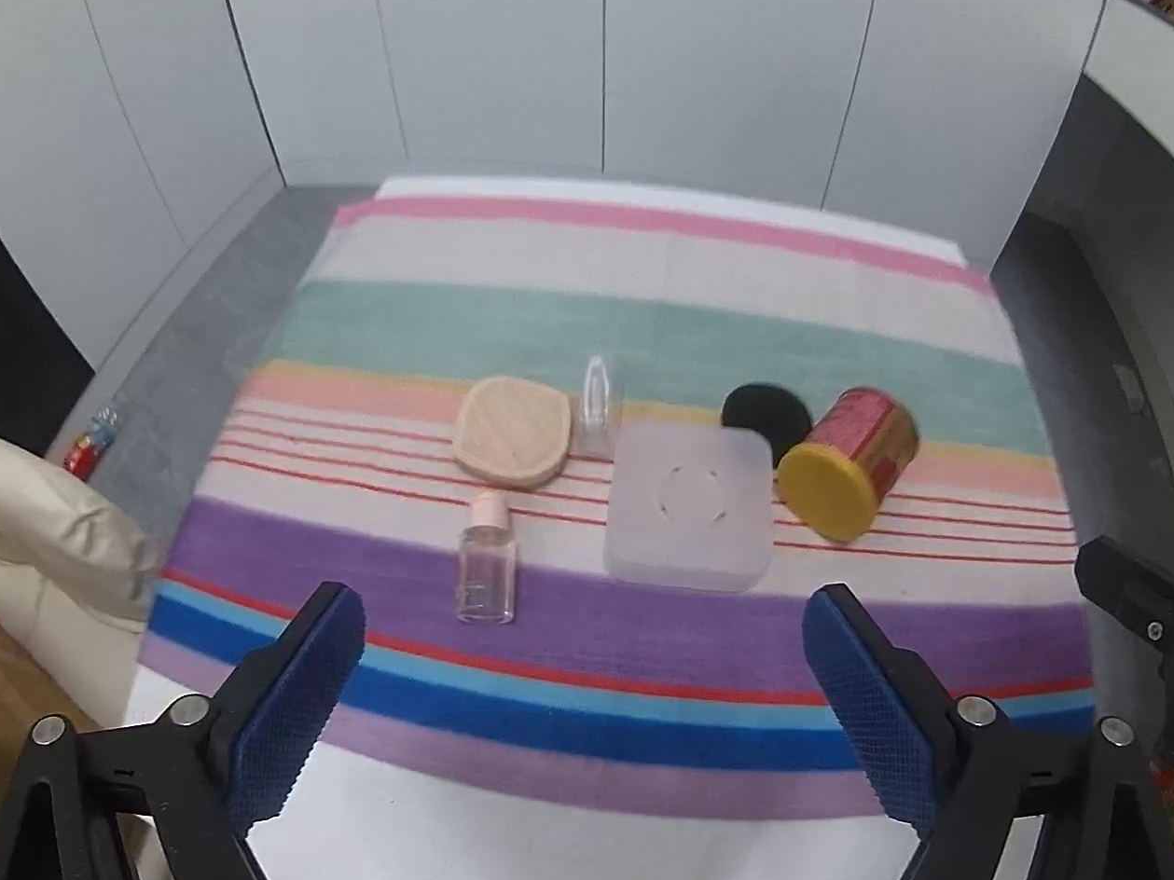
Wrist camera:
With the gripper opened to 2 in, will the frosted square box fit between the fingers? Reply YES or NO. NO
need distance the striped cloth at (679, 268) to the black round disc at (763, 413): 6 in
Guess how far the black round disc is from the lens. 12 in
